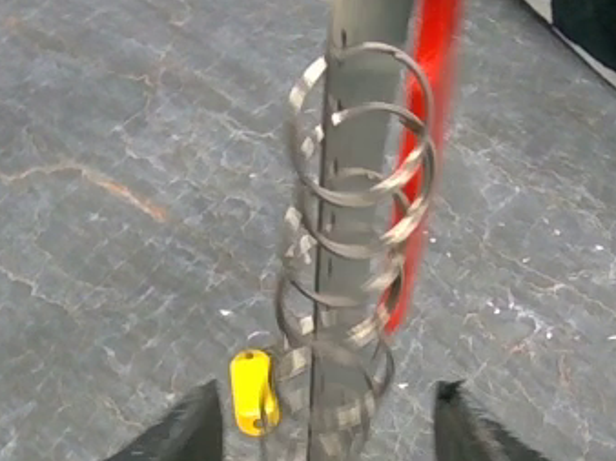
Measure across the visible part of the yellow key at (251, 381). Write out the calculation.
Physical span ≈ 4.6 cm
Edge pixels: (247, 351), (259, 436)
Span in pixels = √((259 - 247)² + (436 - 351)²) = 86 px
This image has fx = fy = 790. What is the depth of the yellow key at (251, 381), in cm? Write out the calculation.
Distance = focal length × physical span / span in pixels = 790 × 4.6 / 86 = 42.3 cm
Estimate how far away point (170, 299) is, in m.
0.441
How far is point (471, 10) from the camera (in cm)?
61.2
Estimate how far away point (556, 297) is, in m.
0.453
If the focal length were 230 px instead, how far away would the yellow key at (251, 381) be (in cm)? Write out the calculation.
Distance = focal length × physical span / span in pixels = 230 × 4.6 / 86 = 12.3 cm
